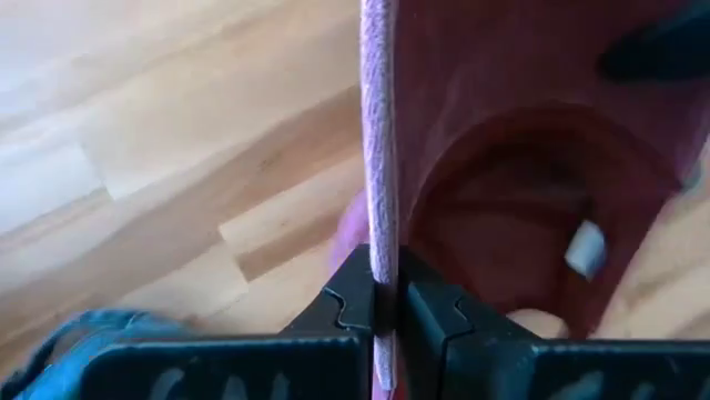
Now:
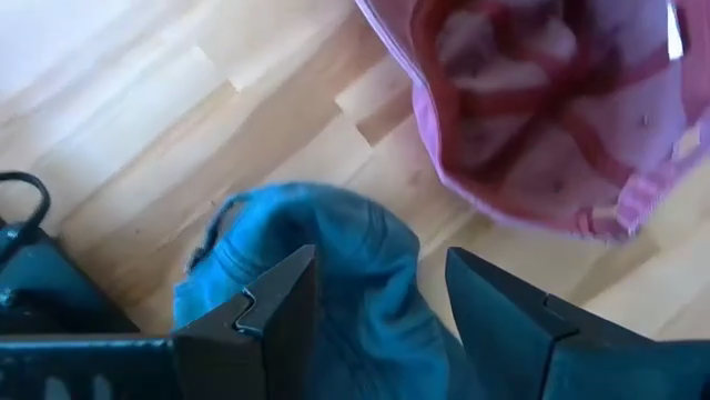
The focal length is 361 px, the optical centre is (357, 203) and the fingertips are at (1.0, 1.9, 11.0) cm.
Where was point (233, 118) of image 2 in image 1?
[101, 228]
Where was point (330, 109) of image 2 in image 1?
[210, 237]
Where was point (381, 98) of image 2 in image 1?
[268, 235]
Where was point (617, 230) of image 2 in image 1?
out of view
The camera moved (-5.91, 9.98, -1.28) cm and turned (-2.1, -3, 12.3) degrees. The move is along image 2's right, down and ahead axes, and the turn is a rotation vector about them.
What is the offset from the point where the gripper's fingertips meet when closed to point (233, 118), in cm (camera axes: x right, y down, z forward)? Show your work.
Same point in image 1: (101, 228)
Lens distortion: small
With the camera's turn undone = (101, 228) rotated by (2.1, 3, -12.3) degrees = (139, 264)
Disparity in y = 264 - 118 = 146 px
Pixels from centre = 264 - 203 = 61 px
Depth = (focal length × move down - pixels from centre × move ahead) / disparity = (361 × 9.98 - 61 × (-1.28)) / 146 = (3602.78 - (-78.08)) / 146 = 3680.86 / 146 = 25.2 cm
Right of the camera = (x - centre x) × depth / focal length = (233 - 357) × 25.2 / 361 = -8.7 cm
Down from the camera = (y - centre y) × depth / focal length = (118 - 203) × 25.2 / 361 = -5.9 cm
From the fingertips = (right, down, depth) - fingertips = (-8.7, -5.9, 25.2) - (1.0, 1.9, 11.0) = (-9.7, -7.8, 14.2) cm
If I closed now, would that point be between the fingertips? no
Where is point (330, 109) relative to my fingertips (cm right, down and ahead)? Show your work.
Same point in image 1: (210, 237)
Lens distortion: small
With the camera's turn undone = (210, 237) rotated by (2.1, 3, -12.3) degrees = (241, 251)
Disparity in y = 251 - 109 = 142 px
Pixels from centre = 251 - 203 = 48 px
Depth = (focal length × move down - pixels from centre × move ahead) / disparity = (361 × 9.98 - 48 × (-1.28)) / 142 = (3602.78 - (-61.44)) / 142 = 3664.22 / 142 = 25.8 cm
Right of the camera = (x - centre x) × depth / focal length = (330 - 357) × 25.8 / 361 = -1.9 cm
Down from the camera = (y - centre y) × depth / focal length = (109 - 203) × 25.8 / 361 = -6.7 cm
From the fingertips = (right, down, depth) - fingertips = (-1.9, -6.7, 25.8) - (1.0, 1.9, 11.0) = (-2.9, -8.6, 14.8) cm
If I closed now, would that point be between the fingertips? no
